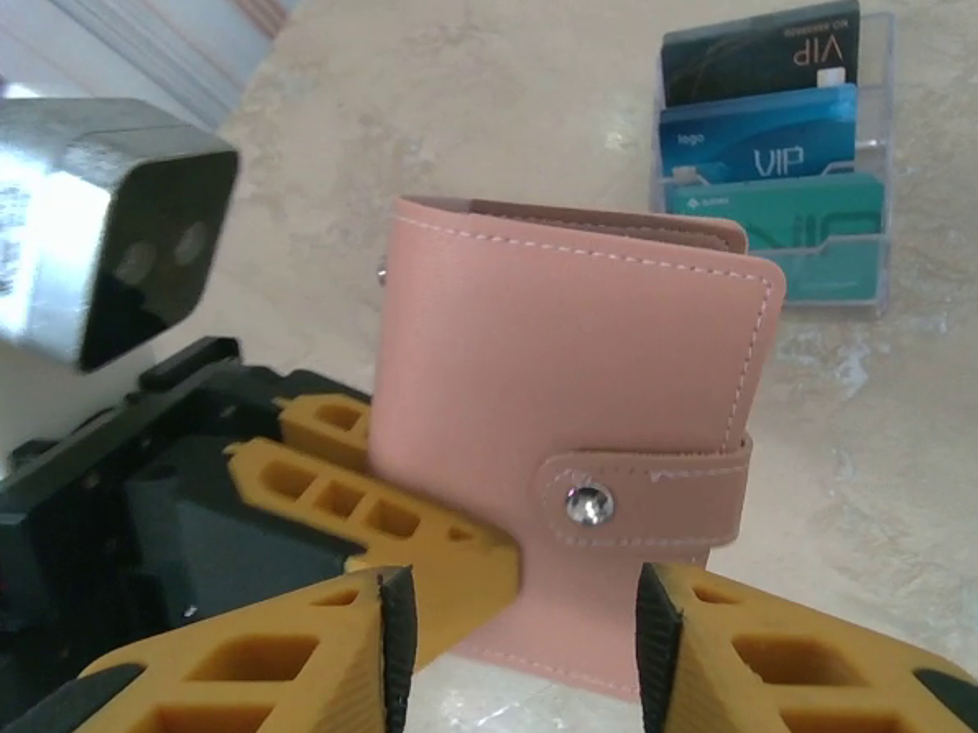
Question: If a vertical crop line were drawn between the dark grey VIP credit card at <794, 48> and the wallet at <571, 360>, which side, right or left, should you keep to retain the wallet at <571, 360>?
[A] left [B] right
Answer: A

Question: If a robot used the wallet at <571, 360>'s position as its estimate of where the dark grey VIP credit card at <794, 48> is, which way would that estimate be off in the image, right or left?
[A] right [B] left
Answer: B

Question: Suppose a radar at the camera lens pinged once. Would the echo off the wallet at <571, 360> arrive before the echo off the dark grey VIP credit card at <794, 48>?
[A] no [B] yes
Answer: B

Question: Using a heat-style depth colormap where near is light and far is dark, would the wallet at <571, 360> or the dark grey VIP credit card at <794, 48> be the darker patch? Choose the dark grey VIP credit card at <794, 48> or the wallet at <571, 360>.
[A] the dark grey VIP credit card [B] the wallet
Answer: A

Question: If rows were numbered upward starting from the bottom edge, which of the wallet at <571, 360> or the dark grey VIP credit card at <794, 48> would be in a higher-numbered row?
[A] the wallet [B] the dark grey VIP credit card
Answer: B

